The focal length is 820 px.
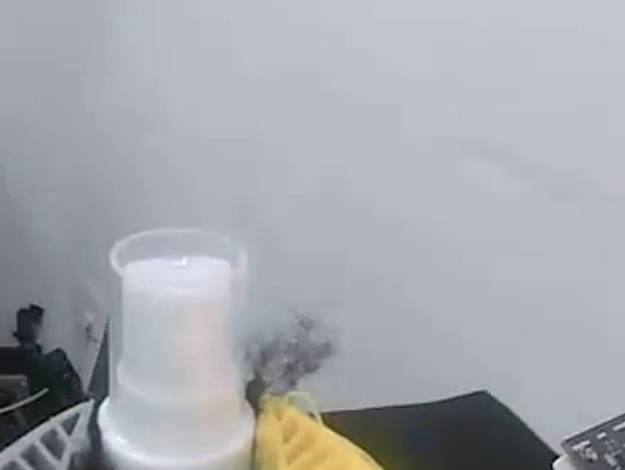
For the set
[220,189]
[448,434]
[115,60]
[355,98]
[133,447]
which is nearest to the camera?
[133,447]

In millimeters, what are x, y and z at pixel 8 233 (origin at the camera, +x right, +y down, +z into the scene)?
(-710, -6, 1852)

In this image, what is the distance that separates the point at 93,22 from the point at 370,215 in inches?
32.99

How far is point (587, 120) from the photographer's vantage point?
0.827 metres

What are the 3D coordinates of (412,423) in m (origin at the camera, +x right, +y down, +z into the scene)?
(0.095, 0.182, 0.800)

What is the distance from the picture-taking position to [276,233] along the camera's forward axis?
1.172 metres

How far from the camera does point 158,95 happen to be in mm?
1399

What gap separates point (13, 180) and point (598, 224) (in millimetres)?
1387

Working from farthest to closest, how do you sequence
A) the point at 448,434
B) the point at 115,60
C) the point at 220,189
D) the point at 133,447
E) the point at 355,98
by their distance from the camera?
the point at 115,60, the point at 220,189, the point at 355,98, the point at 448,434, the point at 133,447

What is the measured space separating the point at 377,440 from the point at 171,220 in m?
0.719

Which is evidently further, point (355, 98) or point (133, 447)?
point (355, 98)

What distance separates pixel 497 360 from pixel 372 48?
0.413 metres

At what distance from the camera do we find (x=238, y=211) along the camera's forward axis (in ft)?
4.055

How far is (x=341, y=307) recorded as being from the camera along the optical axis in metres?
1.070

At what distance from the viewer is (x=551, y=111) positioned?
858 mm

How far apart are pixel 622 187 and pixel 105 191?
3.265 ft

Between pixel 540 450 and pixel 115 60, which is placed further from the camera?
pixel 115 60

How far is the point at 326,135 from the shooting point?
109.8 cm

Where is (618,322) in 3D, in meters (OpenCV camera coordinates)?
(0.279, 0.081, 0.796)

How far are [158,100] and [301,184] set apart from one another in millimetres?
398

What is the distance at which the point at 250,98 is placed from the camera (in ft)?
3.983

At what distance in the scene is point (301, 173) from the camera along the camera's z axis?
1.133m

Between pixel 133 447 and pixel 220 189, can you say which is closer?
pixel 133 447
